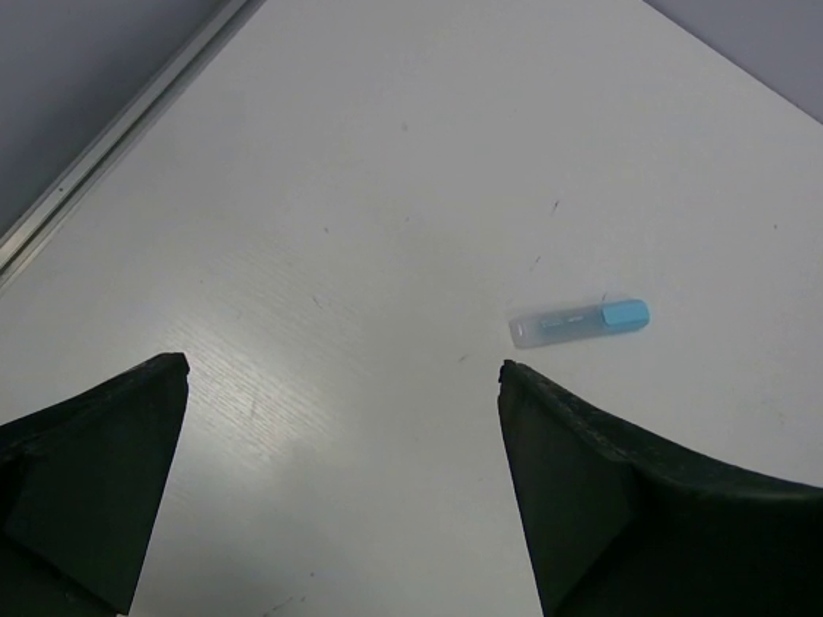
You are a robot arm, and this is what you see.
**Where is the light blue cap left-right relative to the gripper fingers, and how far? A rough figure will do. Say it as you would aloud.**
Twenty-one centimetres right

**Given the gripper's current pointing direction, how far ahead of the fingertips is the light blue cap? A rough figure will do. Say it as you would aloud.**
Twenty centimetres

